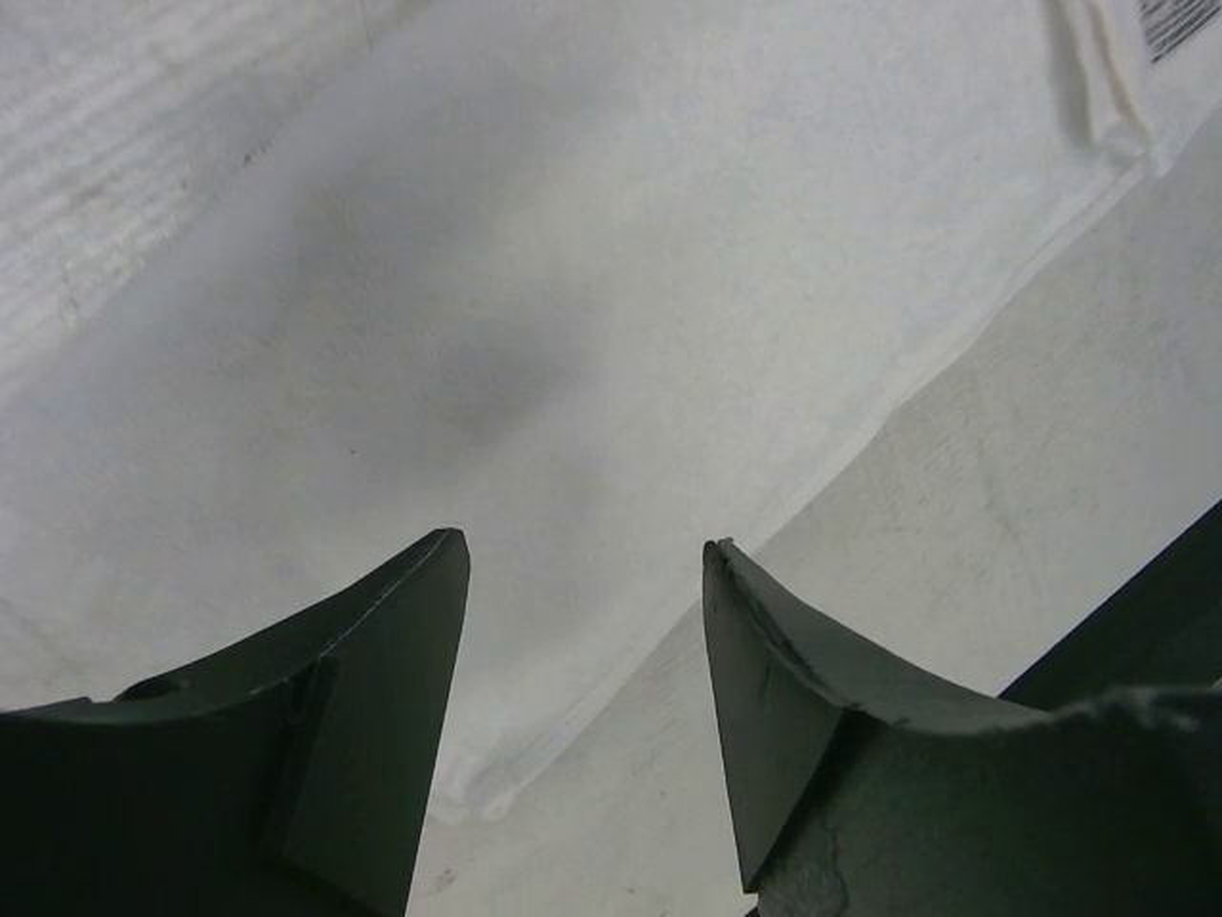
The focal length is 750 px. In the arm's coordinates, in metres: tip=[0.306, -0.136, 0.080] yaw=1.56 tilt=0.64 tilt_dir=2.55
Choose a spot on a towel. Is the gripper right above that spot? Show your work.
Towel: at (583, 277)
Going straight down, the gripper lands at: (500, 449)
Gap right in the image ≈ 0.024 m
Gap up in the image ≈ 0.045 m
Image right, in the arm's axes = (cos(yaw), sin(yaw)) = (cos(1.56), sin(1.56)) = (0.011, 1.000)
Image up, in the arm's axes = (-sin(yaw), cos(yaw)) = (-1.000, 0.011)
Move = gap right × image right + gap up × image up = 0.024 × (0.011, 1.000) + 0.045 × (-1.000, 0.011) = (-0.045, 0.024) m
New position = tip + move = (0.306, -0.136) + (-0.045, 0.024) = (0.261, -0.112) m
Length of the move = √((-0.045)² + 0.024²) = 0.051 m
Lined up (within 0.02 m)? 0.051 ≥ 0.02, so no
